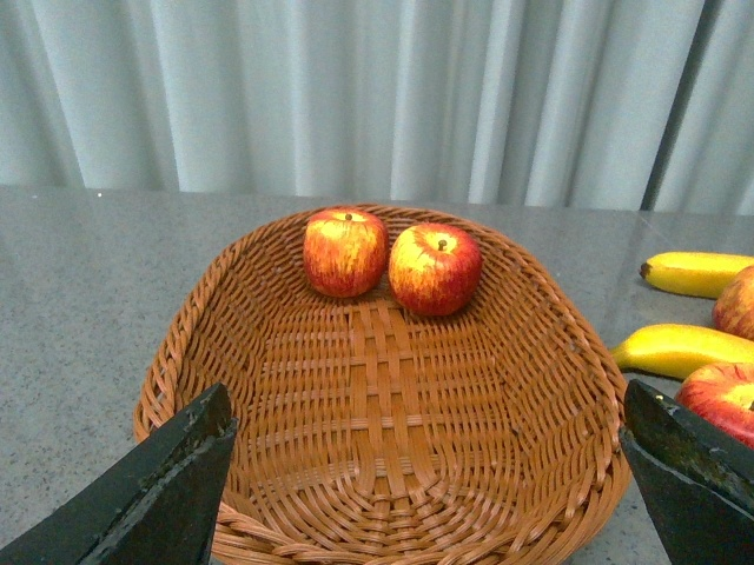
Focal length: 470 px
Input: So is the red apple seen at (344,238) left of the fingers, or right of them?
Output: left
Input: Measure the sideways offset of the banana seen at (695,273) from the jaws.
Output: right 28.9cm
Input: Please report the distance between the lens and the banana seen at (695,273).
Output: 43.4cm
